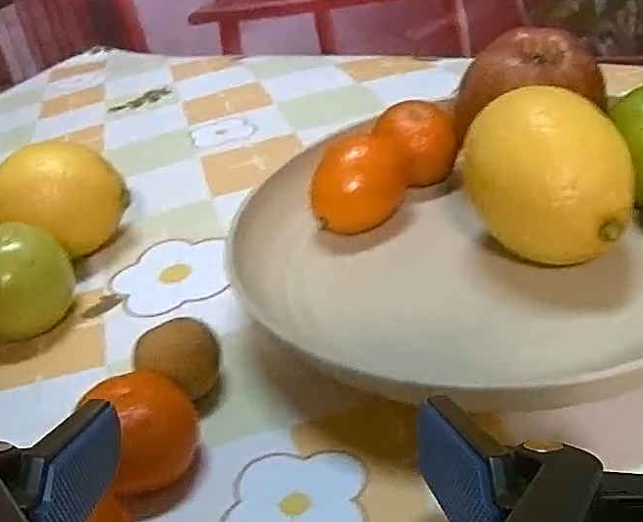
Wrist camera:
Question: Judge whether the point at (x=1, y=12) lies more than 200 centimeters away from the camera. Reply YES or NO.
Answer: NO

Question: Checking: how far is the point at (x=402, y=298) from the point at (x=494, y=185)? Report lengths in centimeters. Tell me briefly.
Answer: The straight-line distance between the point at (x=402, y=298) and the point at (x=494, y=185) is 4.9 centimeters.

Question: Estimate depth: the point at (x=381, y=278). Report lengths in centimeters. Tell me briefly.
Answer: From the viewpoint of this photo, the point at (x=381, y=278) is 25.8 centimeters away.

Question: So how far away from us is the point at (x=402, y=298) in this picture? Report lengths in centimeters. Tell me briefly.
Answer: The point at (x=402, y=298) is at a depth of 24.5 centimeters.

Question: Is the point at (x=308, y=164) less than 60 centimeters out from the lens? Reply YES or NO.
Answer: YES

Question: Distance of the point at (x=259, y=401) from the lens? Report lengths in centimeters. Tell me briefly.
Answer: The point at (x=259, y=401) appears at a camera distance of 22.1 centimeters.

